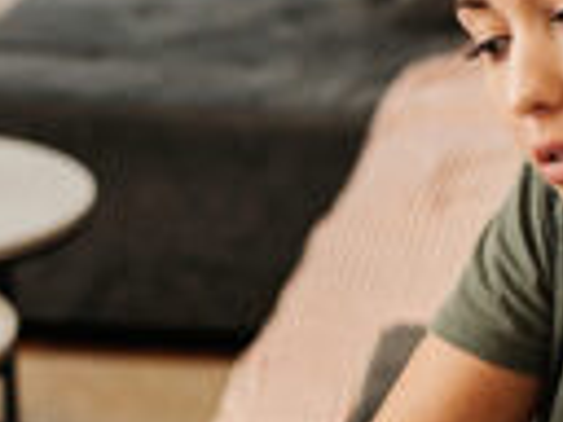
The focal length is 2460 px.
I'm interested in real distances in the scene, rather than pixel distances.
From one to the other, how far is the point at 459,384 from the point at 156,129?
2.21m

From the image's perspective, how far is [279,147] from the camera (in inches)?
147

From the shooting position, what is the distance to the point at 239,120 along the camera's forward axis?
147 inches

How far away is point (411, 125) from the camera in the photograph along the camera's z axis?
3.63 metres

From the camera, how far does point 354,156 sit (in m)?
3.72

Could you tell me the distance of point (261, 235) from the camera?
375cm

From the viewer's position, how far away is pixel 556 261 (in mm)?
1526

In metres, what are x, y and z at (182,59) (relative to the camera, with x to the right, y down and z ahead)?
(-0.16, -0.25, 4.04)

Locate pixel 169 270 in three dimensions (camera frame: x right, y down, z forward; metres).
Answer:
(-0.17, 0.09, 3.77)

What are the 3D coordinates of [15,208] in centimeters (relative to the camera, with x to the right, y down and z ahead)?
(-34, 0, 316)

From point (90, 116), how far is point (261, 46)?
479 millimetres

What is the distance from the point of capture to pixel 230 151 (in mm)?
3732

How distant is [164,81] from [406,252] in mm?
906

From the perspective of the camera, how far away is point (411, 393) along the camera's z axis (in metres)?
1.59

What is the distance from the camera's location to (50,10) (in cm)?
432
